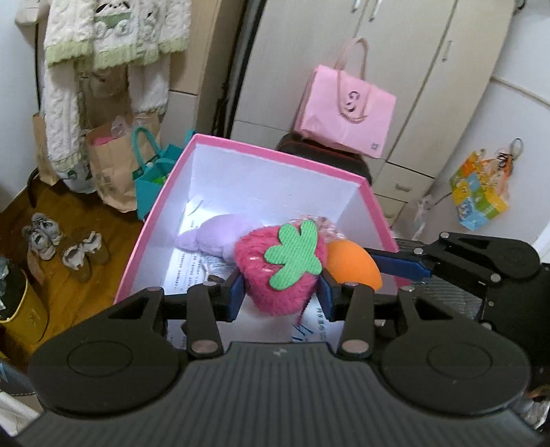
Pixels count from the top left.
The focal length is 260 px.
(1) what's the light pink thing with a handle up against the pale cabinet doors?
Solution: a pink bag
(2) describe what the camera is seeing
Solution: A black gripper holds a pink plush strawberry with a green top over a white bin with pink edges that has other soft toys in it, in a room with cabinets, bags and shoes.
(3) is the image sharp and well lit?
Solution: Yes, it's evenly bright and mostly in focus.
(4) Find the distance between the pink plush strawberry at (x=285, y=275) and the camera. A rough figure will do. Tell me briefly.
Solution: Estimated at 126 mm.
